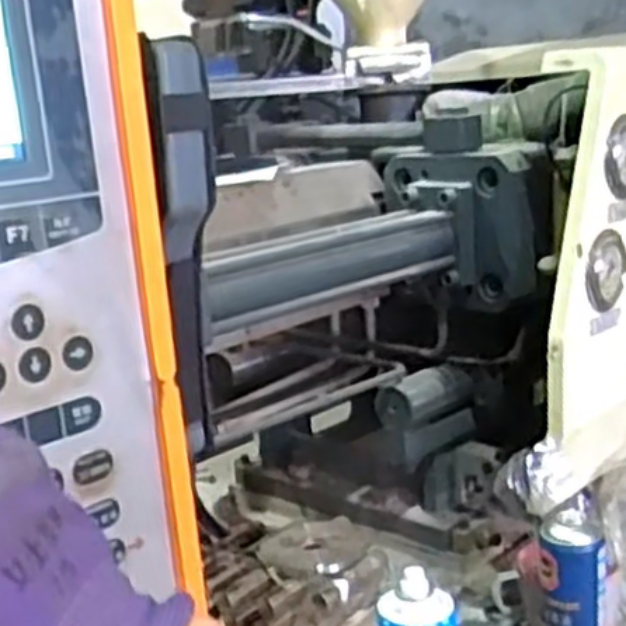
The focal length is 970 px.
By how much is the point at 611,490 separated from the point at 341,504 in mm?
375

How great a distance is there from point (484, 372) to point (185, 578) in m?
0.739

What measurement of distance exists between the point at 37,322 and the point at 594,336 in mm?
682

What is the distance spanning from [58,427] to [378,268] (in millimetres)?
607

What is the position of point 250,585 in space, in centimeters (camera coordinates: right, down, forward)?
(-6.9, 30.2, 105.5)

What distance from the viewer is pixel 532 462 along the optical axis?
982 mm

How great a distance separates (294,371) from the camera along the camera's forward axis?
4.326ft

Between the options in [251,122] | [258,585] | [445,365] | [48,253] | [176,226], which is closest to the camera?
[48,253]

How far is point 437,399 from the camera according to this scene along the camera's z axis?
1.139 m

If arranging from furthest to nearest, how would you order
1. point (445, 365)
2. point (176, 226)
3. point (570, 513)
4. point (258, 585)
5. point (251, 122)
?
point (251, 122) → point (445, 365) → point (258, 585) → point (570, 513) → point (176, 226)

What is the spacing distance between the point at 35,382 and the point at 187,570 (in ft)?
0.449

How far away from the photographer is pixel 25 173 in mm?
435

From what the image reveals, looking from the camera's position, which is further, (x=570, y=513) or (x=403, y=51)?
(x=403, y=51)

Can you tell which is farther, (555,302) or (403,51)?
(403,51)

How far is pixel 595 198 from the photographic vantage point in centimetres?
96.4

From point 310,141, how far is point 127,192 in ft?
2.687

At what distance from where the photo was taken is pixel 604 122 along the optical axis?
37.57 inches

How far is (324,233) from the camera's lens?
1.003 metres

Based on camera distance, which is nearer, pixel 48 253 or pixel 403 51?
pixel 48 253

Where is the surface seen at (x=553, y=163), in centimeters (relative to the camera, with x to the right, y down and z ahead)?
(26.9, -16.7, 108.7)

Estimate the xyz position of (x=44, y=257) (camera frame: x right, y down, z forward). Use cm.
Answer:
(-12.2, -2.5, 44.4)

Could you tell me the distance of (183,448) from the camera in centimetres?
50.0

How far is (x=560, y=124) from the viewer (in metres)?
1.172
